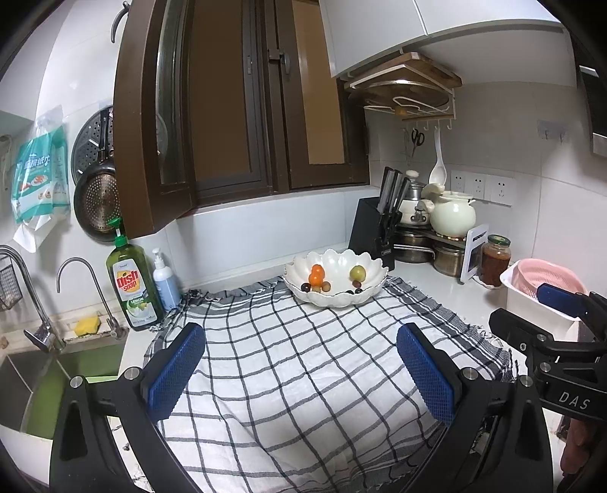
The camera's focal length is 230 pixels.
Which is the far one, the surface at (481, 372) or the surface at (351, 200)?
The surface at (351, 200)
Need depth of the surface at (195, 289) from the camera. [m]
0.638 m
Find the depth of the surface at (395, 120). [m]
0.737 m
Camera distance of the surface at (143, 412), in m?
0.049 m
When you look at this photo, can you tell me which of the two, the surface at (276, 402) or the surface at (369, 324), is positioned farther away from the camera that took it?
The surface at (369, 324)
